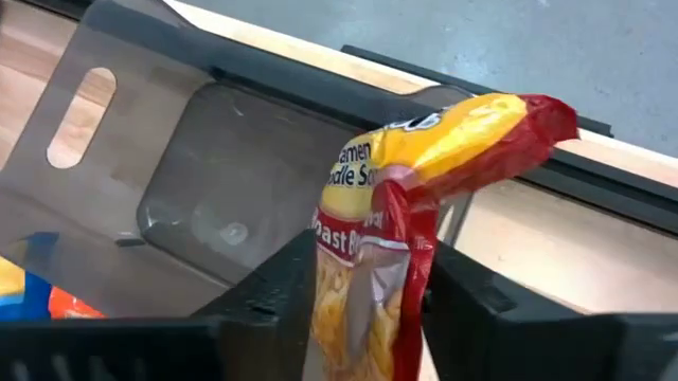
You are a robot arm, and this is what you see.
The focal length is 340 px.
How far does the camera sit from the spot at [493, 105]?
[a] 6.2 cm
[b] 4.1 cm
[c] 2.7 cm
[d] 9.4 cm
d

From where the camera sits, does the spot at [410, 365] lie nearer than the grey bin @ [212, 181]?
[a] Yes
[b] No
a

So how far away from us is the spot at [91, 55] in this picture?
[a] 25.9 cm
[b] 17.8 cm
a

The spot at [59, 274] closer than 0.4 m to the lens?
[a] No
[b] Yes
b

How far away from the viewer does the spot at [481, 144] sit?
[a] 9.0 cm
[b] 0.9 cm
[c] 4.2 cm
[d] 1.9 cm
a

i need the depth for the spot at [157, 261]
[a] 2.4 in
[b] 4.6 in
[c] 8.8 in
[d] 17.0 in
c

